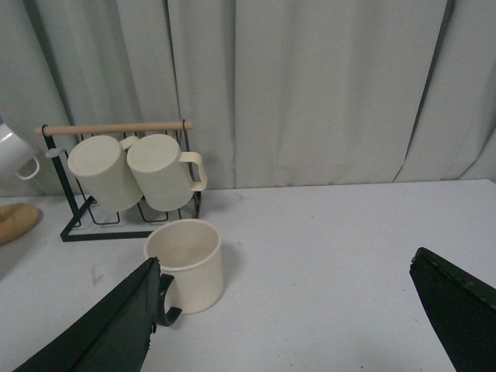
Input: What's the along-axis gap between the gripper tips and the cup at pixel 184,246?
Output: around 260 millimeters
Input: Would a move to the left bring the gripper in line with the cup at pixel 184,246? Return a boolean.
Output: true
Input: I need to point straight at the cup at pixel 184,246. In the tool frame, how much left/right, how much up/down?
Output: 98 millimeters to the left, then 216 millimeters down
